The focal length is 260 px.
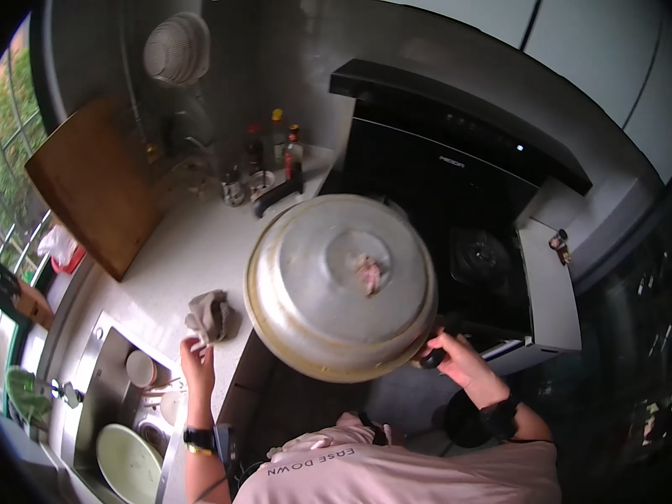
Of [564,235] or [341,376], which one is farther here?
[564,235]

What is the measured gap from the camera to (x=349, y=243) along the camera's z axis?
36.2 cm

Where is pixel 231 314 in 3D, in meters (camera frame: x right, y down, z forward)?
(-0.269, 0.162, 0.612)

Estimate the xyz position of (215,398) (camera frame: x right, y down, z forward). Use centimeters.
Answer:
(-30.5, 36.6, 51.9)

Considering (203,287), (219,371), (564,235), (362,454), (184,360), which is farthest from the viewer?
(564,235)

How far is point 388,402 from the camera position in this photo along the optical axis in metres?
1.188

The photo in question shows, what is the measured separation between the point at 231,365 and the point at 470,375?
1.798ft

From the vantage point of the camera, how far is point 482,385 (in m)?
0.292

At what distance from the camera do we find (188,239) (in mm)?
758

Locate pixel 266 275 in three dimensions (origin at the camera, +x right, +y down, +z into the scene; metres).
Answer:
(-0.095, 0.032, 0.346)

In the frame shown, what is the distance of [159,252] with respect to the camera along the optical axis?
712mm

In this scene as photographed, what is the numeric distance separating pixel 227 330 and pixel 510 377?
207.3cm

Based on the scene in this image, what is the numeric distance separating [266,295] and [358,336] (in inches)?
5.21

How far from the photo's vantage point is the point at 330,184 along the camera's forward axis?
99.9 centimetres

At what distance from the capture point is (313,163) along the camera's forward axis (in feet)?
3.484

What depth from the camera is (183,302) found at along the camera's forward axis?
0.647 m

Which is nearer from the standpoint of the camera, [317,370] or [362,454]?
[362,454]

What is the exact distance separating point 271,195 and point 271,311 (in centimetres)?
19.2

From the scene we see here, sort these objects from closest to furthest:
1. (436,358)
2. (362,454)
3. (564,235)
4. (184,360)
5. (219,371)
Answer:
(362,454), (436,358), (184,360), (219,371), (564,235)

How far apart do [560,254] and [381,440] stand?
118.5 centimetres

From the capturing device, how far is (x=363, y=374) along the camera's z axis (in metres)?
0.348

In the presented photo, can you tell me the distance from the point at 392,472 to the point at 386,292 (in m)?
0.232

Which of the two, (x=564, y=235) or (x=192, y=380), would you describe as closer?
(x=192, y=380)
